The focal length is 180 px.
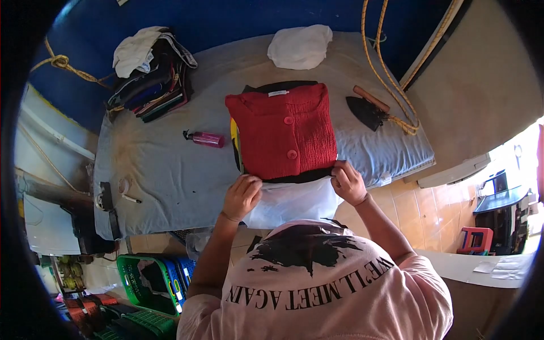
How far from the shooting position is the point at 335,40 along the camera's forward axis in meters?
0.854

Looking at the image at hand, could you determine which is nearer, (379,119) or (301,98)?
(301,98)

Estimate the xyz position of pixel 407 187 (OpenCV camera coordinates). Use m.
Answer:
(1.171, 0.231, 1.328)

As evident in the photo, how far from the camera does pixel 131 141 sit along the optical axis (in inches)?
25.62

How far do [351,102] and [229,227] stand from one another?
0.698 m

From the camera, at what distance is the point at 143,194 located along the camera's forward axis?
0.588 m

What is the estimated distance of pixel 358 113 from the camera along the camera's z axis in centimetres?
69.9

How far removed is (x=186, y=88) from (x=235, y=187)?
2.142 feet

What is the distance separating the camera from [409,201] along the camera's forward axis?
1.293 m

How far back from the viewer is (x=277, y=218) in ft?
1.947

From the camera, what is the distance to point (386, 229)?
34.7 cm

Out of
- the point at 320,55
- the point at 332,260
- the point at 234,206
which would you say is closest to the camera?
the point at 332,260

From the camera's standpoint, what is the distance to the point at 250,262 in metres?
0.232

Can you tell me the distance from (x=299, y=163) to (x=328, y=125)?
13.2 cm

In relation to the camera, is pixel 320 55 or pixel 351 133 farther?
pixel 320 55

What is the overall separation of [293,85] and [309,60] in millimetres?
349

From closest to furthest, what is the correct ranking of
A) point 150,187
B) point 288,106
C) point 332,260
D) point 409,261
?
1. point 332,260
2. point 409,261
3. point 288,106
4. point 150,187

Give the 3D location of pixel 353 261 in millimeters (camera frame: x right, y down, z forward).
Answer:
(97, 136, 198)

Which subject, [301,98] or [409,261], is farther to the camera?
[301,98]

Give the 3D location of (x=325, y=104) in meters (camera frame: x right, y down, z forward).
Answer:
(0.116, -0.159, 0.450)

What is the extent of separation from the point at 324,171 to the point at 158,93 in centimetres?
71.8

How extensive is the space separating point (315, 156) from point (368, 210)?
0.192m

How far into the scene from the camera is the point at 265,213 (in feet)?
1.783
